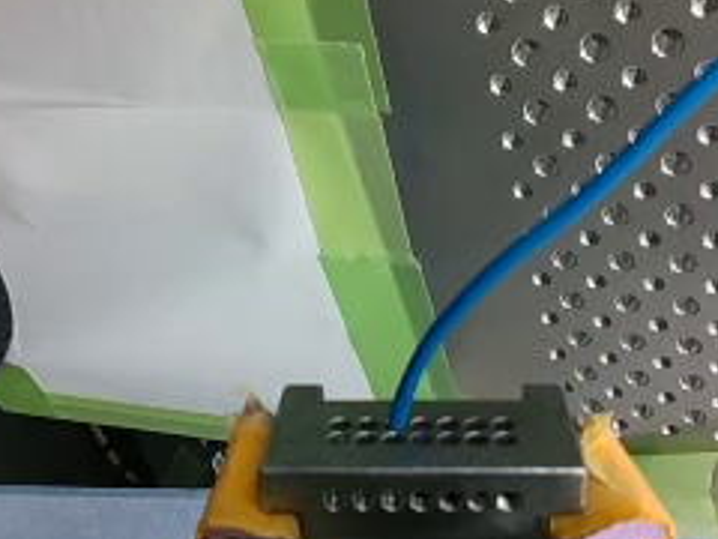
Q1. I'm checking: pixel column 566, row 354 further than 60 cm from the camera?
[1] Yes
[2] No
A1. 2

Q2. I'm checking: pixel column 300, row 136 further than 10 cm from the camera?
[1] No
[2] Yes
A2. 2

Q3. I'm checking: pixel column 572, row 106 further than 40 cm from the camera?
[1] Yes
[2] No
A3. 2

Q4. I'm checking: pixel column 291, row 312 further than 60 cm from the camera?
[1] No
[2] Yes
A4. 1

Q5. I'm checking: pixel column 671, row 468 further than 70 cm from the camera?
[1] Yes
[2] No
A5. 2

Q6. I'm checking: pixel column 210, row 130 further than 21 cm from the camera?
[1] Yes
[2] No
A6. 1

